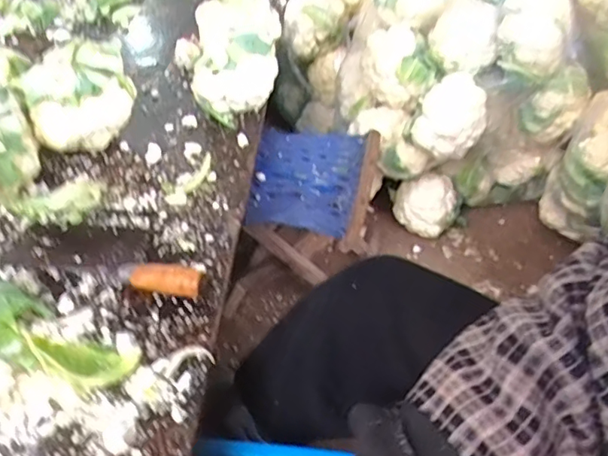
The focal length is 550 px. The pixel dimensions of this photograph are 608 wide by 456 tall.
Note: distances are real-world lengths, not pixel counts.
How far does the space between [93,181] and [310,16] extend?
2.952 feet

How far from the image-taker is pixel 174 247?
0.712 meters

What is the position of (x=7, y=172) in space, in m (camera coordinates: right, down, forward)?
(-0.411, -0.077, 0.763)

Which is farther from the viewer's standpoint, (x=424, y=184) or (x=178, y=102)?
(x=424, y=184)

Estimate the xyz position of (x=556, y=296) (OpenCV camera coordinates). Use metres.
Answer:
(0.161, 0.044, 0.352)

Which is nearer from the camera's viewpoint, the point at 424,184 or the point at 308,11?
the point at 424,184

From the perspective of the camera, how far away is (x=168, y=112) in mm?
1024

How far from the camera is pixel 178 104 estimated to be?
3.462 ft

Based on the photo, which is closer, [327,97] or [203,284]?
[203,284]

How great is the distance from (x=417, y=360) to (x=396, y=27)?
99.6 cm

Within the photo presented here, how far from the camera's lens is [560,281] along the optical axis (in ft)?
1.173

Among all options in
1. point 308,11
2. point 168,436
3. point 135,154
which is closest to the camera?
point 168,436

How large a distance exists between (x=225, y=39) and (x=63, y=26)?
673 mm

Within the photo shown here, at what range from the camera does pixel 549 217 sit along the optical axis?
1.138m

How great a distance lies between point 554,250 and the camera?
4.215ft

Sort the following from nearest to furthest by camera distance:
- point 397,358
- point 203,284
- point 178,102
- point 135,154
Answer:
1. point 397,358
2. point 203,284
3. point 135,154
4. point 178,102

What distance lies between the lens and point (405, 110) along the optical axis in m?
1.213

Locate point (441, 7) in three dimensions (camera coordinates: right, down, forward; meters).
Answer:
(0.321, -0.516, 1.287)

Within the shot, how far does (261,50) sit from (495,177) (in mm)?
672

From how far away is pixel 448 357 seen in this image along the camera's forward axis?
0.393 metres

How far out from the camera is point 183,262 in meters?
0.691

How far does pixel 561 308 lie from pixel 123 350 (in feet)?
1.406

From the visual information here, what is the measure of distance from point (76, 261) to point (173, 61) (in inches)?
26.68
